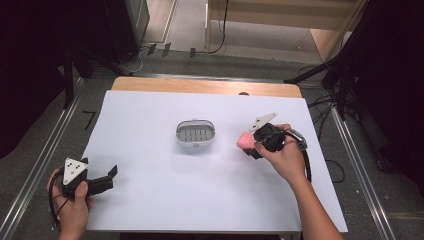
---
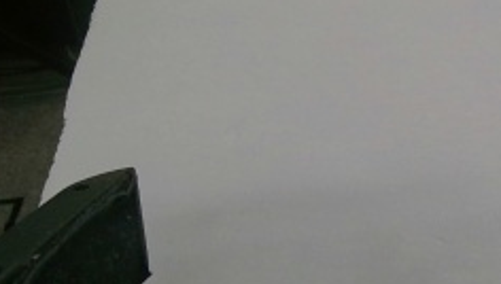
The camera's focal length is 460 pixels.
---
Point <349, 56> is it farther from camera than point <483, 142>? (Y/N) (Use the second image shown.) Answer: Y
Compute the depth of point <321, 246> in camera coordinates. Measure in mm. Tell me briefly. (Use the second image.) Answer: About 152 mm.
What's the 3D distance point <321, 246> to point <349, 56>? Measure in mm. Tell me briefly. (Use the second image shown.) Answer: Approximately 113 mm.
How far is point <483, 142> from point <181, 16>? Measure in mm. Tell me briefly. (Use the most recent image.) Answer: ~181 mm
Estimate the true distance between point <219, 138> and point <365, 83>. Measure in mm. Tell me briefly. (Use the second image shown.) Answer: ~73 mm
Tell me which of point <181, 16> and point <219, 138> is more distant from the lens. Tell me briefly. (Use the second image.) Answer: Point <181, 16> is further away.
